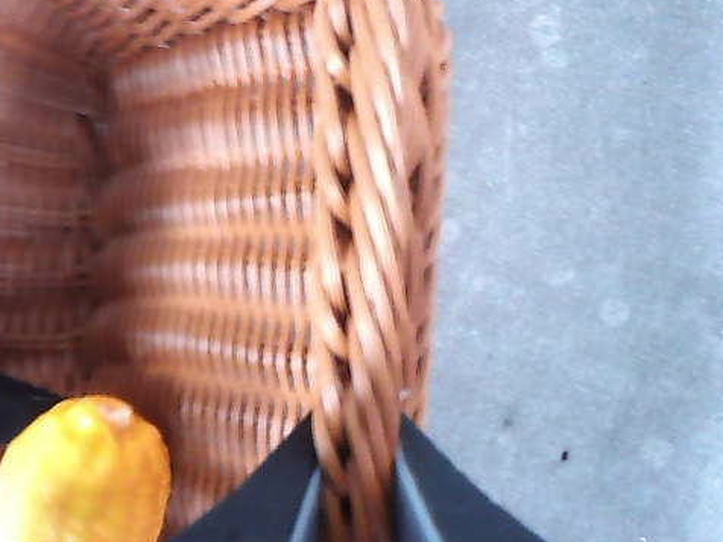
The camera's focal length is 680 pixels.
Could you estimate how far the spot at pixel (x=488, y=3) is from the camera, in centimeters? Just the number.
30.3

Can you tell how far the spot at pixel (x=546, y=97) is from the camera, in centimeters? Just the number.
29.0

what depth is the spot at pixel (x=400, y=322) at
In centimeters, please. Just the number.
11.2

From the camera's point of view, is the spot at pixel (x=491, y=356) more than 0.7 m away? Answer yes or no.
no

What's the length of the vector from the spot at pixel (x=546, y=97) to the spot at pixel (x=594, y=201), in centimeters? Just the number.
4.9

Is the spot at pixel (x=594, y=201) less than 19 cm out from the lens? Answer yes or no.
no

